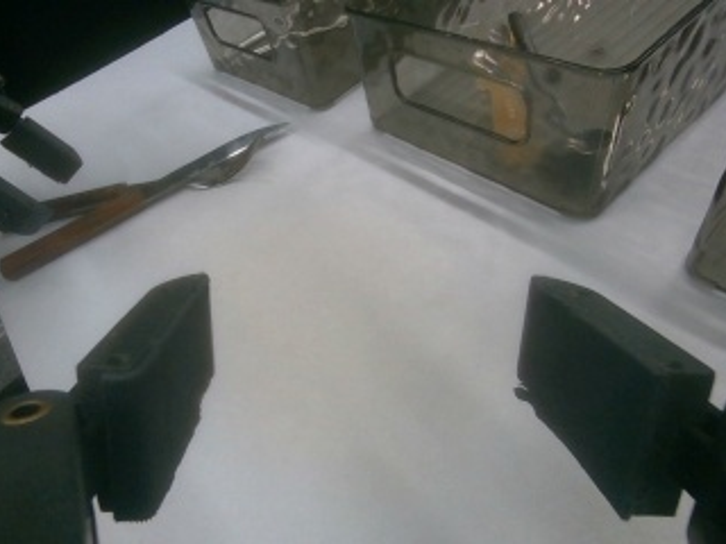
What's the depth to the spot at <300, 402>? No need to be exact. 20 centimeters.
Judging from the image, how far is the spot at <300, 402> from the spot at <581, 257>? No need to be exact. 14 centimeters.
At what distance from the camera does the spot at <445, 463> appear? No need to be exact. 18 centimeters.
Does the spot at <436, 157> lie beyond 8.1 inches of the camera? Yep.
